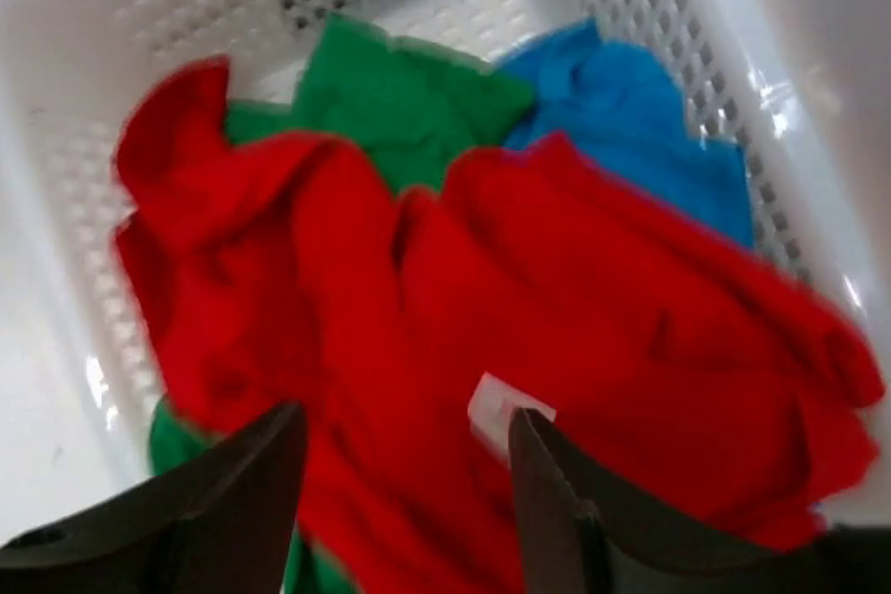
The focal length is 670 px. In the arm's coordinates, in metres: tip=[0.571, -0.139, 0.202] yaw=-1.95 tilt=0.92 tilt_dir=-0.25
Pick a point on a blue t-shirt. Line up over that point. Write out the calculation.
Blue t-shirt: at (646, 139)
Going straight down, the gripper lands at: (452, 405)
Error right in the picture ~ 0.068 m
Error up in the picture ~ 0.099 m
Picture right, in the arm's axes = (cos(yaw), sin(yaw)) = (cos(-1.95), sin(-1.95)) = (-0.370, -0.929)
Picture up, in the arm's axes = (-sin(yaw), cos(yaw)) = (0.929, -0.370)
Move = error right * picture right + error up * picture up = 0.068 * (-0.370, -0.929) + 0.099 * (0.929, -0.370) = (0.067, -0.100) m
Target = tip + move = (0.571, -0.139) + (0.067, -0.100) = (0.638, -0.239) m
Length of the move = sqrt(0.067**2 + (-0.100)**2) = 0.120 m
Lined up already (within 0.02 m)? 0.120 >= 0.02, so no
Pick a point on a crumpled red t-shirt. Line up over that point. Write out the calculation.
Crumpled red t-shirt: at (570, 324)
Going straight down, the gripper lands at: (452, 405)
Error right in the picture ~ 0.039 m
Error up in the picture ~ 0.026 m
Picture right, in the arm's axes = (cos(yaw), sin(yaw)) = (cos(-1.95), sin(-1.95)) = (-0.370, -0.929)
Picture up, in the arm's axes = (-sin(yaw), cos(yaw)) = (0.929, -0.370)
Move = error right * picture right + error up * picture up = 0.039 * (-0.370, -0.929) + 0.026 * (0.929, -0.370) = (0.010, -0.046) m
Target = tip + move = (0.571, -0.139) + (0.010, -0.046) = (0.581, -0.185) m
Length of the move = sqrt(0.010**2 + (-0.046)**2) = 0.047 m
Lined up already (within 0.02 m)? 0.047 >= 0.02, so no
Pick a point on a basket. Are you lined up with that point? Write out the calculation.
Basket: at (44, 36)
Going straight down, the gripper lands at: (452, 405)
Error right in the picture ~ -0.177 m
Error up in the picture ~ 0.150 m
Picture right, in the arm's axes = (cos(yaw), sin(yaw)) = (cos(-1.95), sin(-1.95)) = (-0.370, -0.929)
Picture up, in the arm's axes = (-sin(yaw), cos(yaw)) = (0.929, -0.370)
Move = error right * picture right + error up * picture up = -0.177 * (-0.370, -0.929) + 0.150 * (0.929, -0.370) = (0.205, 0.109) m
Target = tip + move = (0.571, -0.139) + (0.205, 0.109) = (0.776, -0.030) m
Length of the move = sqrt(0.205**2 + 0.109**2) = 0.232 m
Lined up (within 0.02 m)? 0.232 >= 0.02, so no
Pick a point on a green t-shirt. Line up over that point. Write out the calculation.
Green t-shirt: at (392, 95)
Going straight down, the gripper lands at: (452, 405)
Error right in the picture ~ -0.032 m
Error up in the picture ~ 0.123 m
Picture right, in the arm's axes = (cos(yaw), sin(yaw)) = (cos(-1.95), sin(-1.95)) = (-0.370, -0.929)
Picture up, in the arm's axes = (-sin(yaw), cos(yaw)) = (0.929, -0.370)
Move = error right * picture right + error up * picture up = -0.032 * (-0.370, -0.929) + 0.123 * (0.929, -0.370) = (0.126, -0.016) m
Target = tip + move = (0.571, -0.139) + (0.126, -0.016) = (0.697, -0.155) m
Length of the move = sqrt(0.126**2 + (-0.016)**2) = 0.127 m
Lined up already (within 0.02 m)? 0.127 >= 0.02, so no
